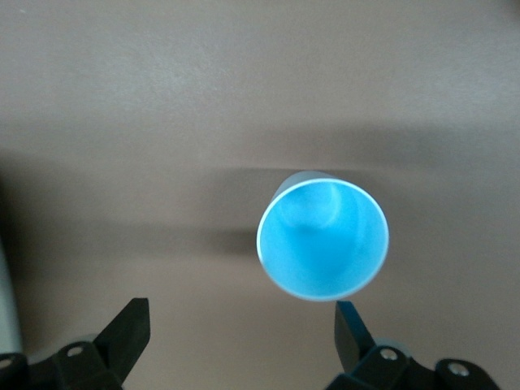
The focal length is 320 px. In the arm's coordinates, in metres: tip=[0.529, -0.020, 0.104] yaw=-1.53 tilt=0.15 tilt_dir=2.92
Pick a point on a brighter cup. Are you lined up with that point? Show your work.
Brighter cup: at (322, 236)
Where the gripper would land: (255, 241)
Offset right in the picture ≈ 0.055 m
Offset up in the picture ≈ 0.008 m
Picture right, in the arm's axes = (cos(yaw), sin(yaw)) = (cos(-1.53), sin(-1.53)) = (0.041, -0.999)
Picture up, in the arm's axes = (-sin(yaw), cos(yaw)) = (0.999, 0.041)
Move = offset right × picture right + offset up × picture up = 0.055 × (0.041, -0.999) + 0.008 × (0.999, 0.041) = (0.010, -0.055) m
Goal = tip + move = (0.529, -0.020) + (0.010, -0.055) = (0.539, -0.075) m
Distance to move = √(0.010² + (-0.055)²) = 0.056 m
Lined up (within 0.02 m)? 0.056 ≥ 0.02, so no
